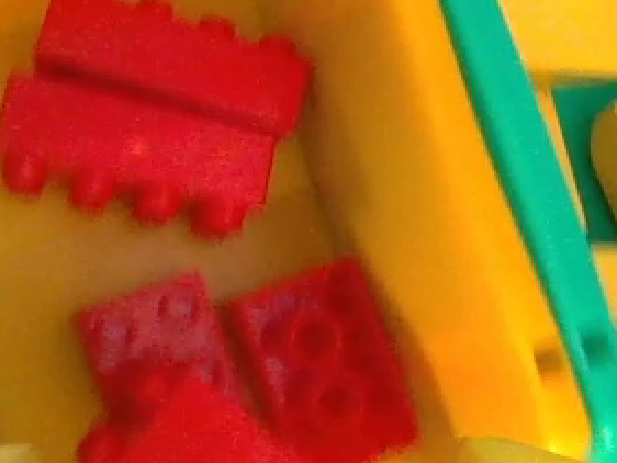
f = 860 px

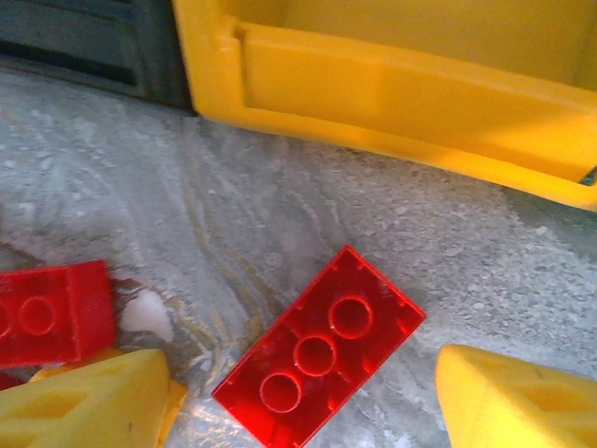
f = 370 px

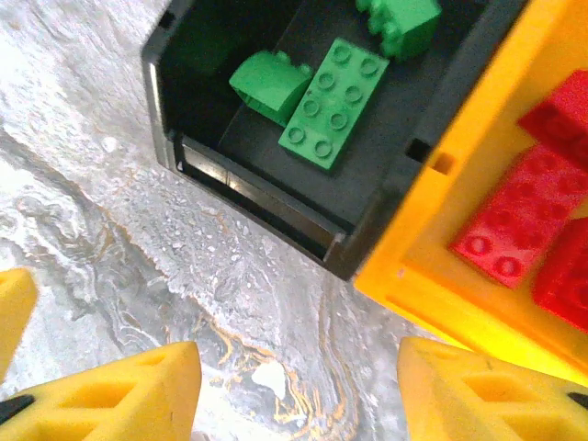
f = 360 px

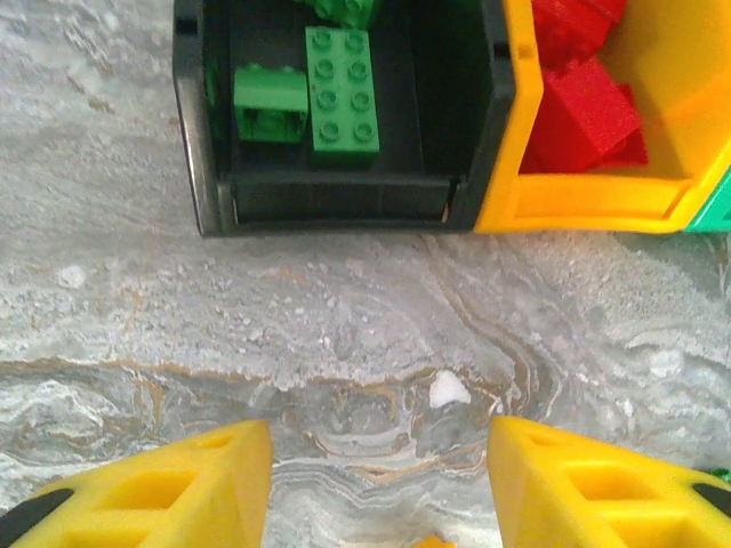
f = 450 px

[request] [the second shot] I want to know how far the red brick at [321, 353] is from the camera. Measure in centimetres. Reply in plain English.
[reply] About 11.4 cm.
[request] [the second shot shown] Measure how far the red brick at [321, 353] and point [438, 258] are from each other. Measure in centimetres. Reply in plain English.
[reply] approx 5.2 cm
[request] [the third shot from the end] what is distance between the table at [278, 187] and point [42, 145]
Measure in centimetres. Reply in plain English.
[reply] My estimate is 9.6 cm.
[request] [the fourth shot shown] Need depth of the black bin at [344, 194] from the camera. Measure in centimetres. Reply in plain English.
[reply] Approximately 18.6 cm.
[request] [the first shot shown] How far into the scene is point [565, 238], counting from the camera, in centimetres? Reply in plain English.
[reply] 17.3 cm or so.
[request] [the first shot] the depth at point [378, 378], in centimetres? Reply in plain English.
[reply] 21.6 cm or so.
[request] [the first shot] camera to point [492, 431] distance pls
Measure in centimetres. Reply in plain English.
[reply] Around 18.8 cm.
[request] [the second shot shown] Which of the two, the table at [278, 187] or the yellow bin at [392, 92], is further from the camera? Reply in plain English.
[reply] The table, it's more distant.
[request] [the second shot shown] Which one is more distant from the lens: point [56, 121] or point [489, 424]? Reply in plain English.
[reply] Point [56, 121] is the farther one.
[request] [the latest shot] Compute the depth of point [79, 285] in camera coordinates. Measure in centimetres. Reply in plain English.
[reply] I'd say 19.4 cm.
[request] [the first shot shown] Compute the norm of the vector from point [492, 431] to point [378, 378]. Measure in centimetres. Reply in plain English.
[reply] I get 3.6 cm.
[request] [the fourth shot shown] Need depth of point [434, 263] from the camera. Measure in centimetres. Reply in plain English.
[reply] Roughly 23.3 cm.
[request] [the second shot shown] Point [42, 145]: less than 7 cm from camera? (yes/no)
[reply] no
